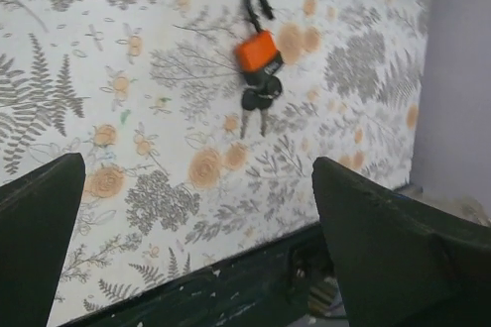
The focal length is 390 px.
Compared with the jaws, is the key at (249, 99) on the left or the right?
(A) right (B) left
A
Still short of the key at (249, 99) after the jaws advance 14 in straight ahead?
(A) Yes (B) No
B
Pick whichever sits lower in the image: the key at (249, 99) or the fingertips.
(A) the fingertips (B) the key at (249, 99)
A
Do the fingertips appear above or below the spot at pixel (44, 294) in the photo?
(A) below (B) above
B
